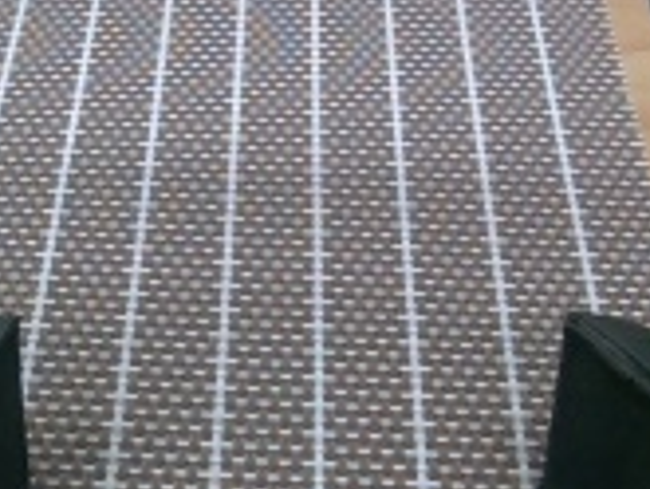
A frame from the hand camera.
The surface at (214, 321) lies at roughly 0.117 m from the camera.
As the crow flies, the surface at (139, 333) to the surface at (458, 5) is 0.085 m.
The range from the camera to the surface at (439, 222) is 0.131 m.
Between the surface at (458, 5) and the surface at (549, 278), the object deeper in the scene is the surface at (458, 5).
